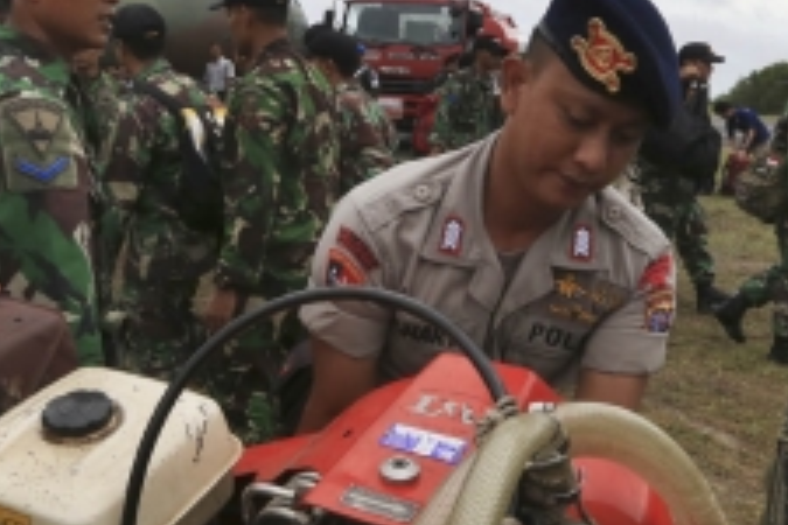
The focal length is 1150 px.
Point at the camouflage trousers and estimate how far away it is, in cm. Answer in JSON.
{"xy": [257, 369], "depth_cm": 273.1}
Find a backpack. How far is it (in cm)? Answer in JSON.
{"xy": [194, 162], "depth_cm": 283.2}
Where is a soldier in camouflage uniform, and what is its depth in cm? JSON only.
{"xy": [26, 124], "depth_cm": 173.1}
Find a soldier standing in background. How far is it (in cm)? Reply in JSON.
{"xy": [267, 190], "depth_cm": 271.2}
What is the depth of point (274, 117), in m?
2.70
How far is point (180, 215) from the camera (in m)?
2.88
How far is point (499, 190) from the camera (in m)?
1.51
